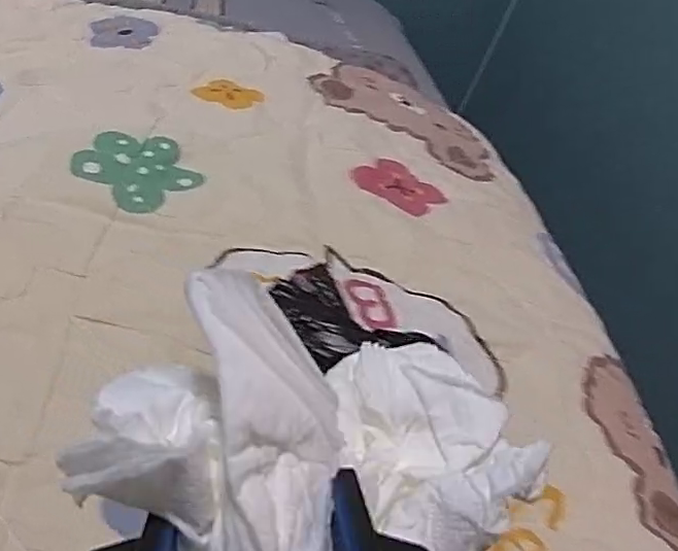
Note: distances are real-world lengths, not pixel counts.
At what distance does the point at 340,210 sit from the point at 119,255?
0.602ft

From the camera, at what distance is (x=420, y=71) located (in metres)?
1.124

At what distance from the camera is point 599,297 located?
3.525 feet

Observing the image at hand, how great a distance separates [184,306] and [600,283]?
3.006ft

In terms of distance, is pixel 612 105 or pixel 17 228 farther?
pixel 612 105

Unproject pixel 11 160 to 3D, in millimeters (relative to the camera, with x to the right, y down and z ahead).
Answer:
(-225, -86, 396)

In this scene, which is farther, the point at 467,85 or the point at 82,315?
the point at 467,85

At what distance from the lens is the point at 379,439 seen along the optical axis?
0.127 meters

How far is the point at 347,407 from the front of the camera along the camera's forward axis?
12.9cm

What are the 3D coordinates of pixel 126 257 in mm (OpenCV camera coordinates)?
(-127, -12, 365)

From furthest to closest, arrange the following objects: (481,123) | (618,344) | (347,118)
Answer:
(481,123)
(618,344)
(347,118)

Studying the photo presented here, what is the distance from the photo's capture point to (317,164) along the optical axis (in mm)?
525

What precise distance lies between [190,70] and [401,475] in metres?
0.538

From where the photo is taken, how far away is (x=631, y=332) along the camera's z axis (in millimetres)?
972

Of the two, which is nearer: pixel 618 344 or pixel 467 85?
pixel 618 344

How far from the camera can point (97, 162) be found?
16.71 inches

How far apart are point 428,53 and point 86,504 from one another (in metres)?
1.678

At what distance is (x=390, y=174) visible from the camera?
55.6cm

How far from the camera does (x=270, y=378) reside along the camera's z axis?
0.341 feet

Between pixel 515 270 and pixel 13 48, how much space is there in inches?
19.51

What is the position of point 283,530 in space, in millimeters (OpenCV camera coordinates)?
(-8, 40, 94)

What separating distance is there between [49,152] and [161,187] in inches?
3.43

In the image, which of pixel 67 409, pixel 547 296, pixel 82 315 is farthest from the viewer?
pixel 547 296
